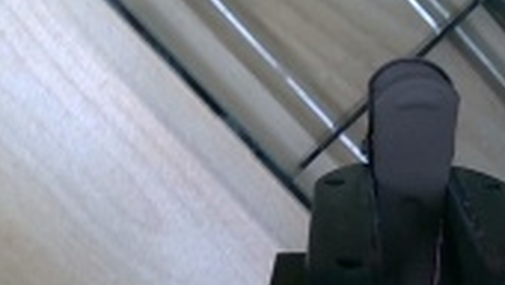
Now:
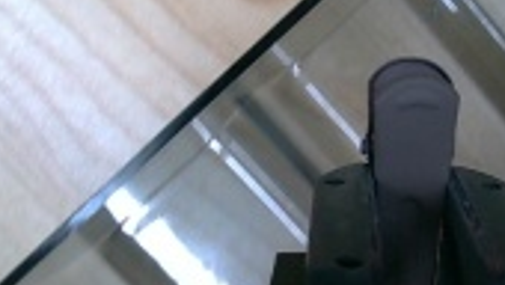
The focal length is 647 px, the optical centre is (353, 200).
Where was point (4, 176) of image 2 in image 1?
out of view
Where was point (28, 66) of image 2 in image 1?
out of view
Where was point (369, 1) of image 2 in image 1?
out of view
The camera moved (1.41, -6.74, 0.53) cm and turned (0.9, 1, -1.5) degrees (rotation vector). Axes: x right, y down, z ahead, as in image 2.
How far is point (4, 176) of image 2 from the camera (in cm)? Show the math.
Match in image 1: out of view, so can't triangulate
Estimated depth ≈ 15.8 cm
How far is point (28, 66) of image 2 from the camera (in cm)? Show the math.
Match in image 1: out of view, so can't triangulate
Estimated depth ≈ 15.4 cm
